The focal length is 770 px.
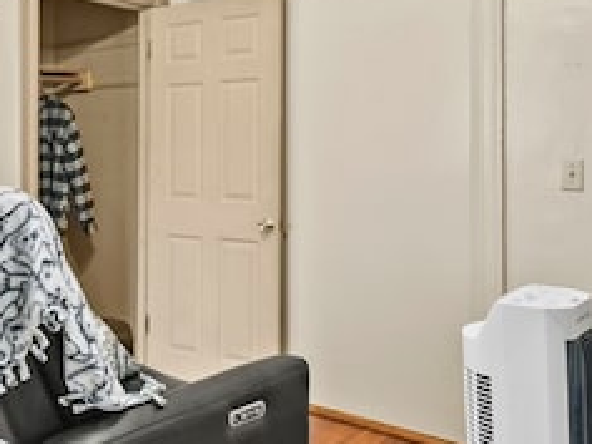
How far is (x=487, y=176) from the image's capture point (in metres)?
3.06

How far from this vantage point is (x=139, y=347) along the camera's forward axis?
4.10 m

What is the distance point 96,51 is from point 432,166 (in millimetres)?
2201

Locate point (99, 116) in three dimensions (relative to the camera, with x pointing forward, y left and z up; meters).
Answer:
(4.45, 1.18, 0.63)

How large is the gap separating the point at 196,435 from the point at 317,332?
1.86 metres

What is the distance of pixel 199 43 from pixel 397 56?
40.1 inches

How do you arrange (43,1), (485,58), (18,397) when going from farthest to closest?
1. (43,1)
2. (485,58)
3. (18,397)

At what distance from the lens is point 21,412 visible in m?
1.60

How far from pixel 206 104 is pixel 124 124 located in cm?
83

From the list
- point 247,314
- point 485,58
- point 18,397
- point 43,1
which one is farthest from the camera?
point 43,1

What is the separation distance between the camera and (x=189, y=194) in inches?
151

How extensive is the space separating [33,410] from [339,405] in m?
2.16

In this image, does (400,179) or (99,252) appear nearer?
(400,179)

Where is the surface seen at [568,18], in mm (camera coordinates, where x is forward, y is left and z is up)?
(2865, -954, 737)

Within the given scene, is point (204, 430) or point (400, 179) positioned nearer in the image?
point (204, 430)

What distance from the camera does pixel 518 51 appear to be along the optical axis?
117 inches

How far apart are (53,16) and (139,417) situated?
3517mm

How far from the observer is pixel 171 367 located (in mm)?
3992

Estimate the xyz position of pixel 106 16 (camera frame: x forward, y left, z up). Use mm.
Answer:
(4324, 1118, 1209)

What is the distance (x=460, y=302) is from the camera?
3249 mm

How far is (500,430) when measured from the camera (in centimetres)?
161

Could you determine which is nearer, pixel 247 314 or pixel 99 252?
pixel 247 314

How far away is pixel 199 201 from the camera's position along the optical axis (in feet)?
12.4
